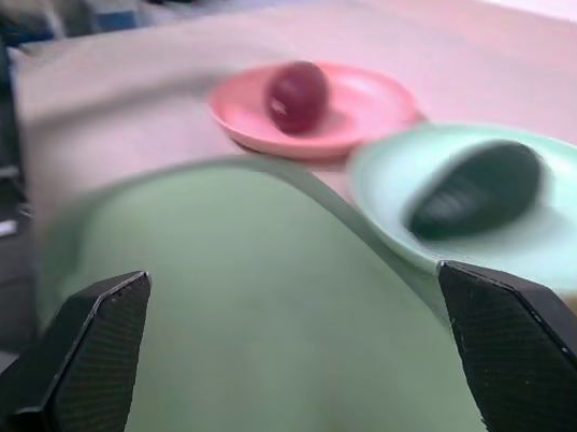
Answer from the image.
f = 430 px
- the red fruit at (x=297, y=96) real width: 0.054 meters
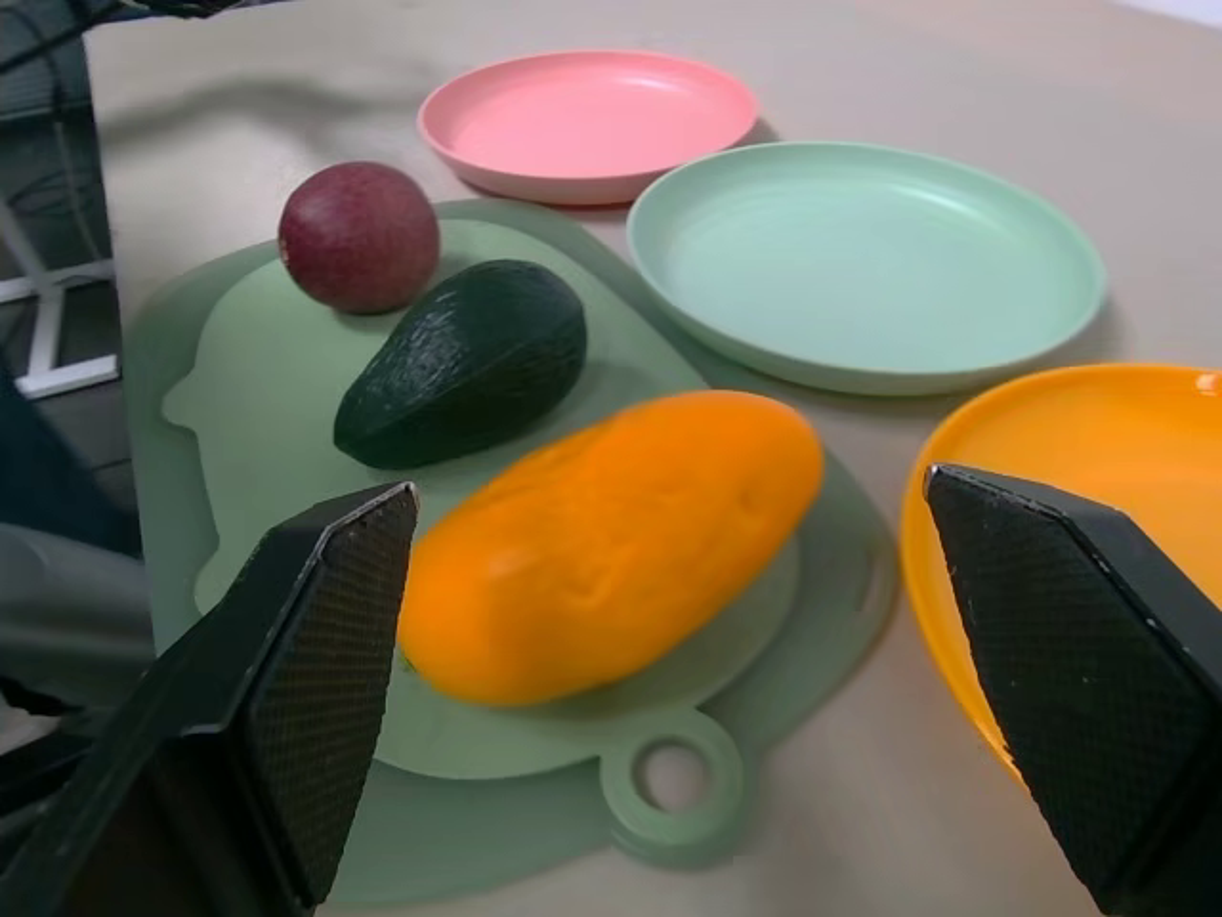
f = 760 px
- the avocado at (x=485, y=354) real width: 0.050 meters
